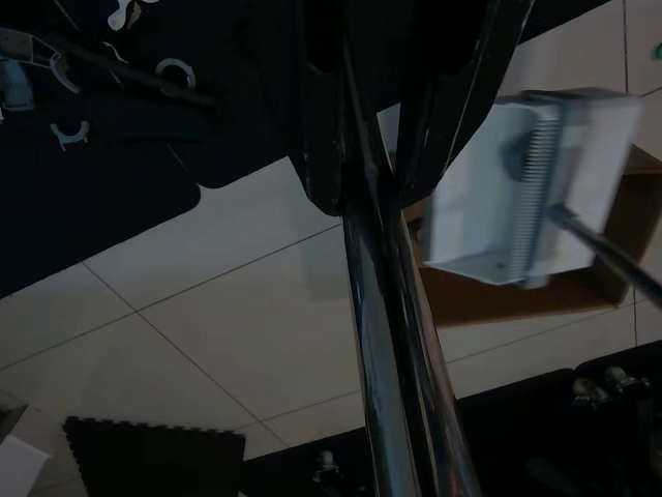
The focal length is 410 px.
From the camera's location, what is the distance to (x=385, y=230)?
0.300 ft

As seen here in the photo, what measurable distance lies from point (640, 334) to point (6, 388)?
5.188 ft

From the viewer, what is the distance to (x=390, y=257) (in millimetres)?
89

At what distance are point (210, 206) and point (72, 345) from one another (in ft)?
1.69

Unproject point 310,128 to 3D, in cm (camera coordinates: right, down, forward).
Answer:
(-0.4, -2.2, 7.1)

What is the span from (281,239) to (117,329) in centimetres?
44.4

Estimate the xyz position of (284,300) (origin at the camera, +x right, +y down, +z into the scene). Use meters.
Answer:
(-0.100, 0.099, 0.876)

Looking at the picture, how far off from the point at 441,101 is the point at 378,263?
0.04 metres

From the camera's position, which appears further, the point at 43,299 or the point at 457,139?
the point at 43,299

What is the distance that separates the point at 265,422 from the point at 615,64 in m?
1.13

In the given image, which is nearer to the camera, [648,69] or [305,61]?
[305,61]

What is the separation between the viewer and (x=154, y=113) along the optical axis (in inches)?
23.44

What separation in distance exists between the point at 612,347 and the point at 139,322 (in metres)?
1.15

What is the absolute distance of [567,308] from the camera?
2.284ft

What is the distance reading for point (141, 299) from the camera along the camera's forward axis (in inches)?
33.77

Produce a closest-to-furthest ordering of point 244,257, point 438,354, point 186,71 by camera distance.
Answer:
point 438,354 < point 186,71 < point 244,257

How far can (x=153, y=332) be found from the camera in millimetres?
915

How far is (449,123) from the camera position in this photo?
72 mm

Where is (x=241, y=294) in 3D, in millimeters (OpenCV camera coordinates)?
(-190, 85, 862)

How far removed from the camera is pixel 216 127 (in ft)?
2.12

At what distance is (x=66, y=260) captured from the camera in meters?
0.79

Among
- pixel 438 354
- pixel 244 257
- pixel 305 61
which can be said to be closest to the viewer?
pixel 305 61

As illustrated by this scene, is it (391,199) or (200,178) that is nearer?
(391,199)
